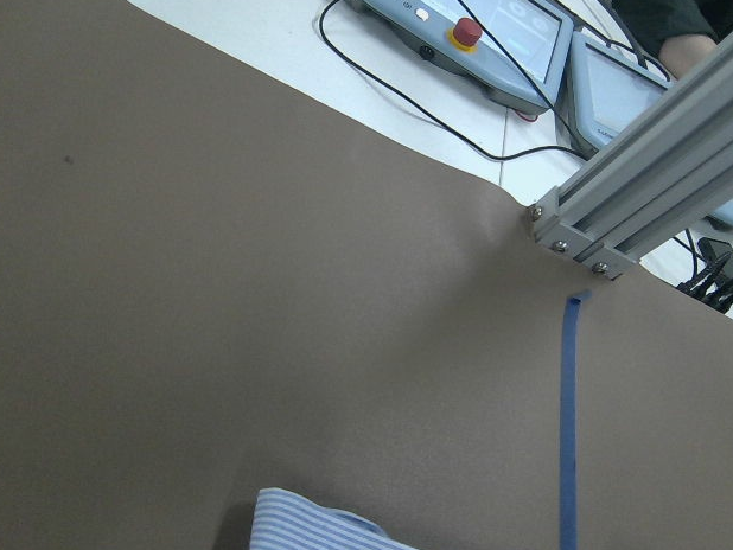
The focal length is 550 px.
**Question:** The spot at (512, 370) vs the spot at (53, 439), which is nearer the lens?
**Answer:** The spot at (53, 439).

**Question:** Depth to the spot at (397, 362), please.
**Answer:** 266 mm.

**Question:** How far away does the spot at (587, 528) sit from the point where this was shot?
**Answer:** 262 mm.

